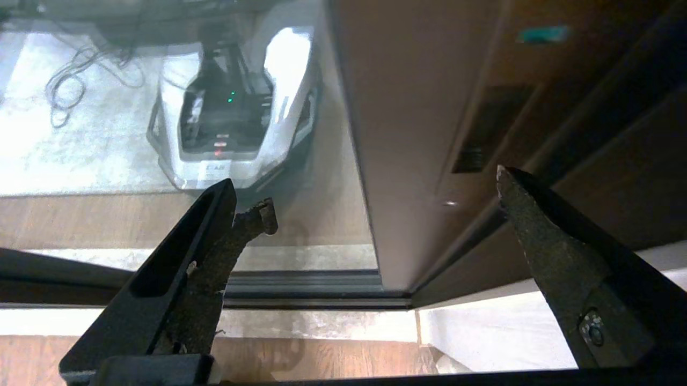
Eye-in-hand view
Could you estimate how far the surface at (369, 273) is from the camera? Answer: Looks like 1146 millimetres.
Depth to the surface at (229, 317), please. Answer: The surface at (229, 317) sits about 1201 millimetres away.
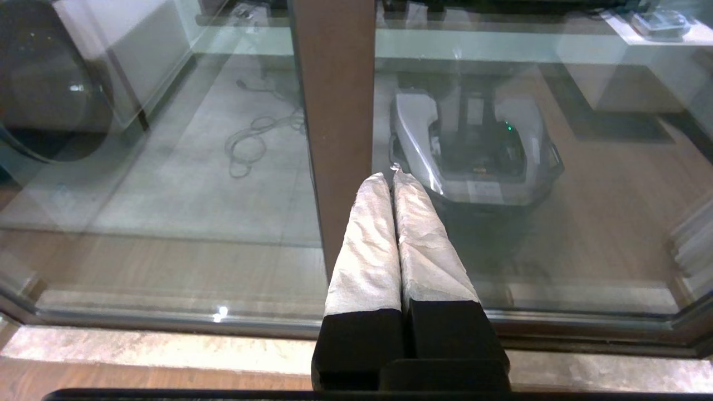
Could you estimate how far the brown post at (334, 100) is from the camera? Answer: Looks like 215 millimetres.
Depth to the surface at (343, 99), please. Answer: The surface at (343, 99) sits about 213 millimetres away.
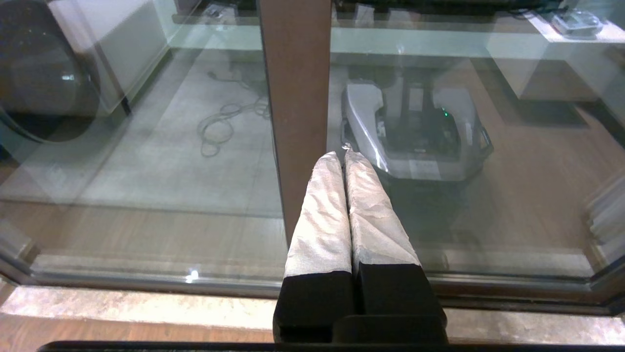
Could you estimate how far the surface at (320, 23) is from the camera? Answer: Looks like 174 millimetres.
